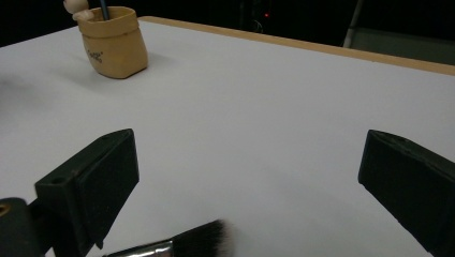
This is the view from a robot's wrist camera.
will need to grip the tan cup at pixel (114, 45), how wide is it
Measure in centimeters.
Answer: Just about 7.4 centimeters.
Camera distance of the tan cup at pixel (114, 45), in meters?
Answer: Somewhere near 0.293 meters.
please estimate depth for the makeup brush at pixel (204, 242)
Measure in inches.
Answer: Maybe 5.1 inches.
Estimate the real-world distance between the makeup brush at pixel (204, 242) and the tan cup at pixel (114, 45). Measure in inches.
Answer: It comes to 10.6 inches.
